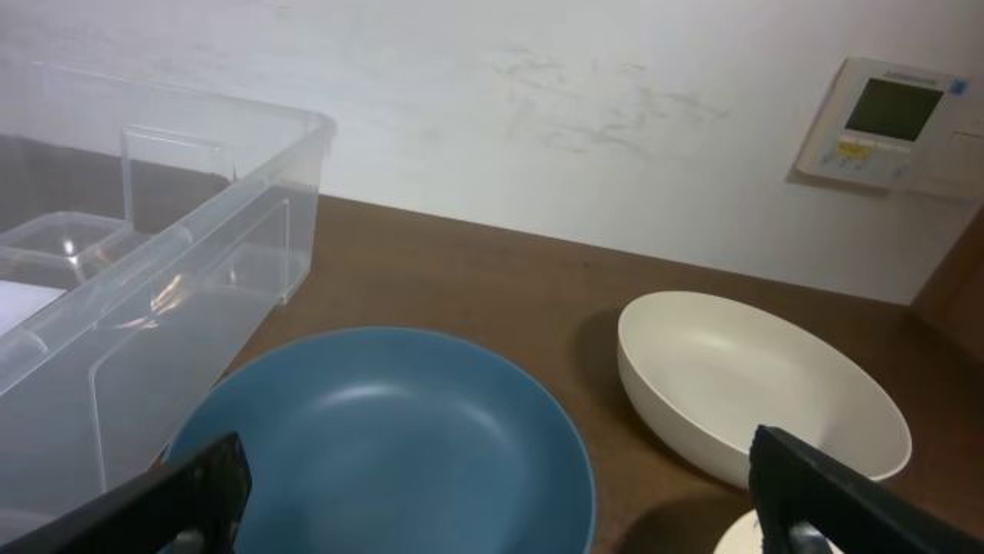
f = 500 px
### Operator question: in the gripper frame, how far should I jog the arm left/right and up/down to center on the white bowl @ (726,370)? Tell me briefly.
The gripper should go 20.6 cm right and 18.3 cm down.

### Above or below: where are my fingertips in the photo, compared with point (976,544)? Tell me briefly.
The fingertips appear above point (976,544) in the photo.

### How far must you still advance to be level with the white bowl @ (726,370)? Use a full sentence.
Counting only the direction the gripper points, the white bowl @ (726,370) is ahead of the jaw tips by 28.9 cm.

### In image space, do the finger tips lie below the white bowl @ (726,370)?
Yes.

